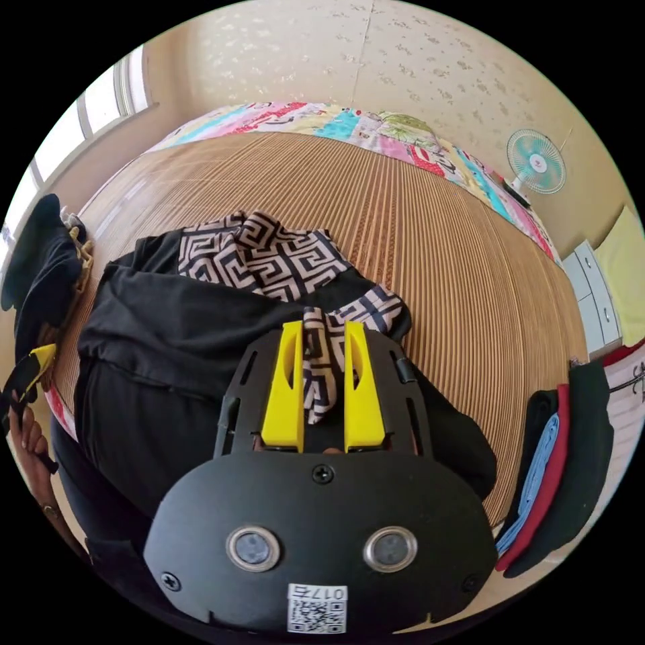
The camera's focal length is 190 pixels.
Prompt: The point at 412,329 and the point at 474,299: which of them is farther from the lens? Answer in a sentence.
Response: Between the point at 412,329 and the point at 474,299, the greater distance from the camera belongs to the point at 474,299.

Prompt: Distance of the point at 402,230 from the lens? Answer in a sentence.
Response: The distance from the camera to the point at 402,230 comes out to 29.6 cm.

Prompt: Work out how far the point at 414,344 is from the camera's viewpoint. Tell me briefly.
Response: The depth of the point at 414,344 is 22.4 cm.

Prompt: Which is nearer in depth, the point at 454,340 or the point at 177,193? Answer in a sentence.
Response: Of the two, the point at 454,340 and the point at 177,193, the one nearest the camera is the point at 454,340.

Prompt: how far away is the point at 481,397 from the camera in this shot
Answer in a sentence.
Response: The z-distance from the camera to the point at 481,397 is 21.0 cm.

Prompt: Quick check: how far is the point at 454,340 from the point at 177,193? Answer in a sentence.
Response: Taking depth into account, the point at 454,340 and the point at 177,193 are 62.3 cm apart.

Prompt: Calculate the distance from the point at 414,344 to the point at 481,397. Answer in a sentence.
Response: distance from the point at 414,344 to the point at 481,397 is roughly 14.4 cm

